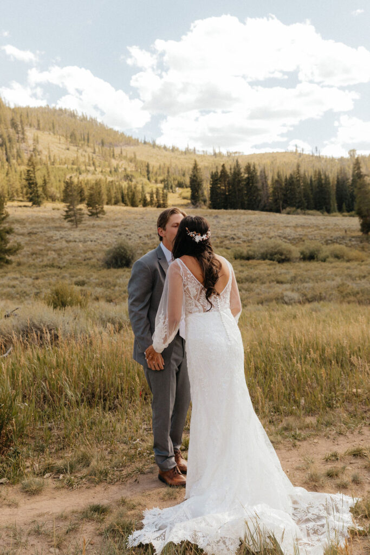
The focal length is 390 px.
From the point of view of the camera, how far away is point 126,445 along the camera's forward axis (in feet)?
13.4

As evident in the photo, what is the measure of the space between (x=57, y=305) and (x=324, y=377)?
8.42 metres

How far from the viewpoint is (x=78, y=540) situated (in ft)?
8.67

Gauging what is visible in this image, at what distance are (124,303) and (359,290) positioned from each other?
9.40 meters

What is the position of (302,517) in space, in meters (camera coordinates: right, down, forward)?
(0.77, 1.59, 2.61)

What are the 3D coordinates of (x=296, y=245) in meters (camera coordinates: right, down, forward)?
(9.08, -2.62, 32.06)

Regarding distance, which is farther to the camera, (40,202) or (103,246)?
(40,202)

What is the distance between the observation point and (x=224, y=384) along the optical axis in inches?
109

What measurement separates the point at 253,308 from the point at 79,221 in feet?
138

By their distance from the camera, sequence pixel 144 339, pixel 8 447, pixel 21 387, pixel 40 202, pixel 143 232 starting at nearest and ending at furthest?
1. pixel 144 339
2. pixel 8 447
3. pixel 21 387
4. pixel 143 232
5. pixel 40 202

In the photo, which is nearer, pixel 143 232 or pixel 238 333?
pixel 238 333

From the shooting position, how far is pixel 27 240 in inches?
1449

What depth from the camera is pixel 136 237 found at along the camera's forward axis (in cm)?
3672

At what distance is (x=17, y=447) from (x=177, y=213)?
2724 mm

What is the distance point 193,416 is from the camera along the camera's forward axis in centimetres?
284

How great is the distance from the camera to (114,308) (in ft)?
34.7

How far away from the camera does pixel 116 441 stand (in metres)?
4.10

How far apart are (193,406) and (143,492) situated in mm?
1039

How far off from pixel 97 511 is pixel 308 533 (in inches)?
60.5

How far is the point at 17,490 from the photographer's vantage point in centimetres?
334

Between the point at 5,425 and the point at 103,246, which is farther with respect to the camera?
the point at 103,246

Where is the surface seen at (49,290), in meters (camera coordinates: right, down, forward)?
(-6.03, 0.59, 17.47)

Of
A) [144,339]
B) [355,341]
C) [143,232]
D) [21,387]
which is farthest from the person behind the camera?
[143,232]
